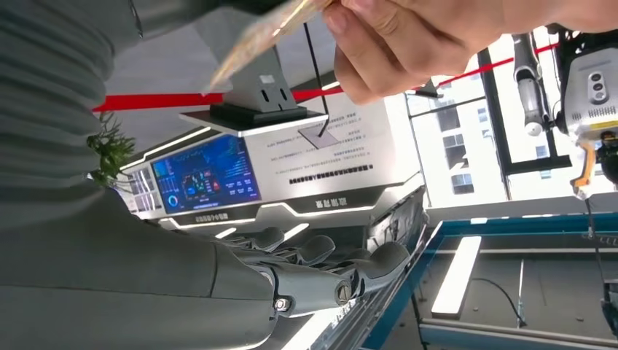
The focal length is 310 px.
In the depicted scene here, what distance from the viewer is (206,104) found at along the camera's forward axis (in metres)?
1.237

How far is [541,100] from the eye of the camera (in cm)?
163.4
